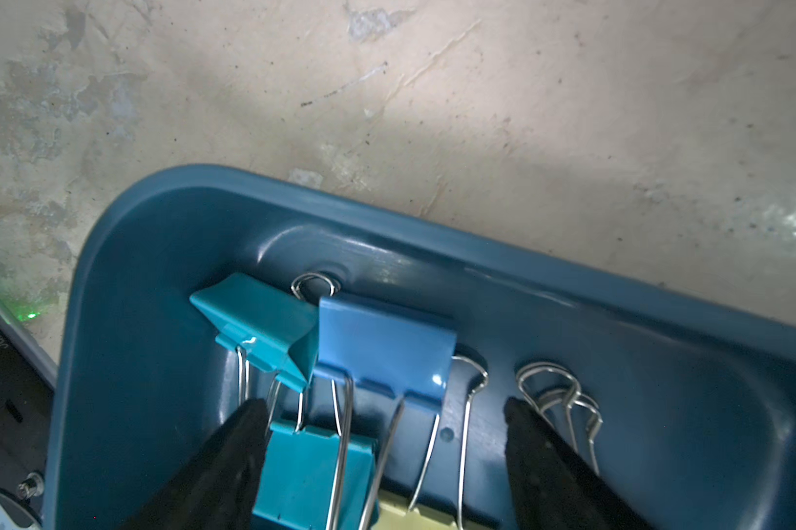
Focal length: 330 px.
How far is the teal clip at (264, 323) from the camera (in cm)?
13.5
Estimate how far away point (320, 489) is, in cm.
13.2
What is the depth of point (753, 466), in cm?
11.4
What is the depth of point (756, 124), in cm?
11.1
